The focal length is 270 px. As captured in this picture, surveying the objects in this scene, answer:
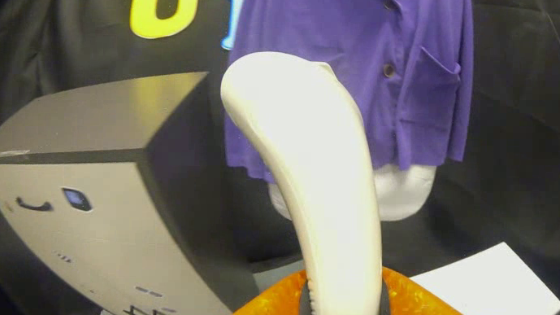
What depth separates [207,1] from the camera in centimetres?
70.3

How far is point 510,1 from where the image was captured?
0.41 m

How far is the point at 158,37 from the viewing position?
75.0cm

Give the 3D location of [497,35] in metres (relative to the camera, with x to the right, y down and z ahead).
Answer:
(0.612, -0.431, 0.512)

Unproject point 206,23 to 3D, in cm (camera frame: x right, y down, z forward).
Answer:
(-26.8, -48.6, 74.4)

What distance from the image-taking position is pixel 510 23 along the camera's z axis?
44.8 centimetres

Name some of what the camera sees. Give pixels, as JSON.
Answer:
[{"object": "white sheet", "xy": [492, 284]}, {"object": "white inner shirt", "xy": [390, 190]}]

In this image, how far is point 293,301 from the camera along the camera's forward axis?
102mm

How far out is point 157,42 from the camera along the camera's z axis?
0.75 m

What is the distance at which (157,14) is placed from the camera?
27.92 inches

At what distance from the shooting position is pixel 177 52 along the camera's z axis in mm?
781
